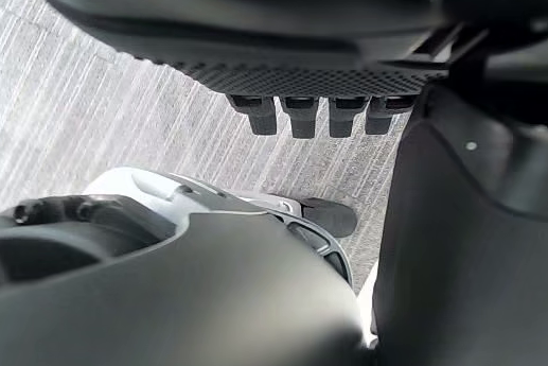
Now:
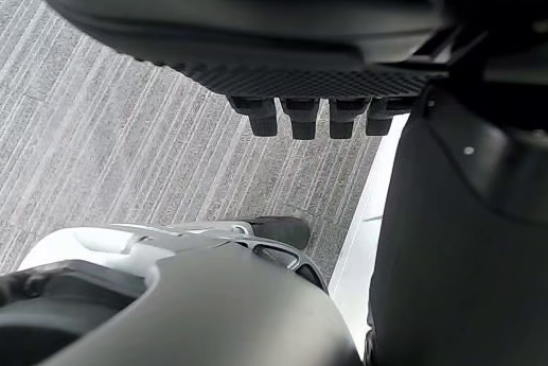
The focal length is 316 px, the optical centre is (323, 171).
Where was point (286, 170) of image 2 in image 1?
[341, 154]
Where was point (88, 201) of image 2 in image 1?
[154, 165]
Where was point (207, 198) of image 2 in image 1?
[262, 175]
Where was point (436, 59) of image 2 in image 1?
on the gripper
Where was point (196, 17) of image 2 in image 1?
on the gripper
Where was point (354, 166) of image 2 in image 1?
hidden
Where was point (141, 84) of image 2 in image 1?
hidden
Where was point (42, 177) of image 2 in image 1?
[113, 139]
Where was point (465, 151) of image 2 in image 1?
on the gripper
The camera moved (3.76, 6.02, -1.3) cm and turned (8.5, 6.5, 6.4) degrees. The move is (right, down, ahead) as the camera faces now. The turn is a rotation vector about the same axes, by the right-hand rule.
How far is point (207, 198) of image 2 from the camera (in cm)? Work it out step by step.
In image 1: (262, 175)
Lens distortion: small
With the camera's turn undone = (262, 175) rotated by (-8.5, -6.5, -6.4) degrees = (226, 232)
Shift in y = 232 − 198 = 34 px
Pixels from centre = 232 − 171 = 61 px
Depth = (focal length × move down − pixels from centre × move ahead) ÷ shift = (316 × 6.02 − 61 × (-1.3)) ÷ 34 = (1902.32 − (-79.3)) ÷ 34 = 1981.62 ÷ 34 = 58.3 cm
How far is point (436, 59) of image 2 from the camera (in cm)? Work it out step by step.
In image 1: it moves with the camera, so can't triangulate
Depth by eye ≈ 6.0 cm
